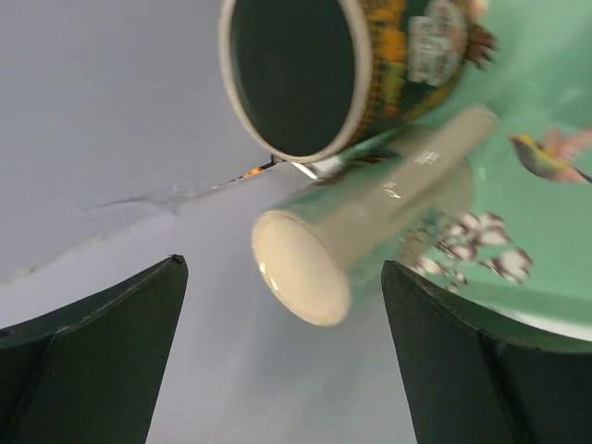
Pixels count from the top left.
**Question:** Always grabbing the leftmost remaining item in view, which of the handle or the dark skull-patterned mug gets picked second?
**Answer:** the handle

**Question:** A vertical line sweeps across the photo from right to left. Which does it reach last, the handle or the dark skull-patterned mug?
**Answer:** the dark skull-patterned mug

